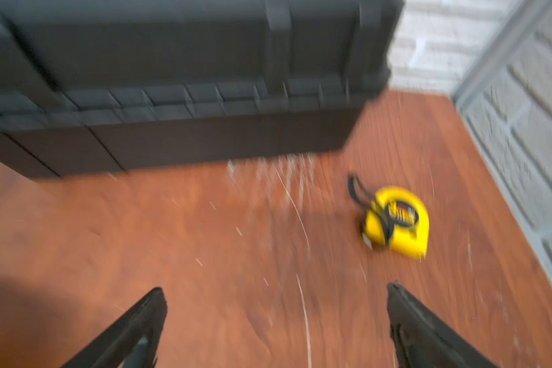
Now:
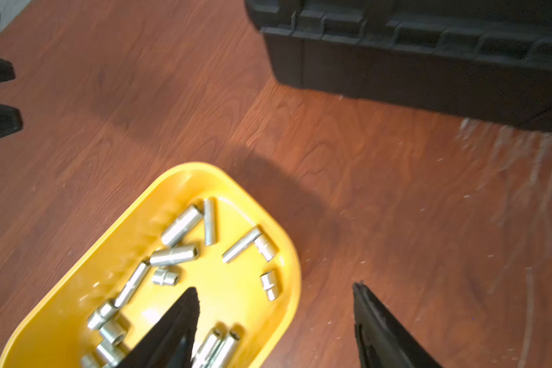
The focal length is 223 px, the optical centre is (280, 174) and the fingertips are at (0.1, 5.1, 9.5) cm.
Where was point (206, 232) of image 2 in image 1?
out of view
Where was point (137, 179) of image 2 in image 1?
out of view
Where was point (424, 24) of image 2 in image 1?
[95, 93]
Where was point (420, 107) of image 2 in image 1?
[186, 162]
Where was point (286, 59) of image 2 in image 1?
[13, 155]
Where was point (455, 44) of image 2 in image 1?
[130, 107]
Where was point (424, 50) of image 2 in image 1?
[110, 117]
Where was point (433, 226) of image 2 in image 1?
[211, 277]
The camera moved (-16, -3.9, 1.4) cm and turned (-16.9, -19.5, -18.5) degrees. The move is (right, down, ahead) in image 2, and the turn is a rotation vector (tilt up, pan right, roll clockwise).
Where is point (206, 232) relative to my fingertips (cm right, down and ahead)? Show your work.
In image 1: out of view, so can't triangulate
Depth ≈ 24.5 cm
Right of the camera ≈ -8.2 cm
Down from the camera ≈ 5.9 cm
Offset = (right, down, depth) - fingertips = (-8.2, 5.9, 24.5) - (0.1, 5.1, 9.5) = (-8.3, 0.8, 15.0) cm
Between the fingers? no
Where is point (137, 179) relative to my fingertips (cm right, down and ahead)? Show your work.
In image 1: out of view, so can't triangulate
Depth ≈ 28.3 cm
Right of the camera = (x - centre x) × depth / focal length = (137 - 280) × 28.3 / 223 = -18.1 cm
Down from the camera = (y - centre y) × depth / focal length = (179 - 174) × 28.3 / 223 = 0.6 cm
Offset = (right, down, depth) - fingertips = (-18.1, 0.6, 28.3) - (0.1, 5.1, 9.5) = (-18.2, -4.5, 18.8) cm
Between the fingers? no
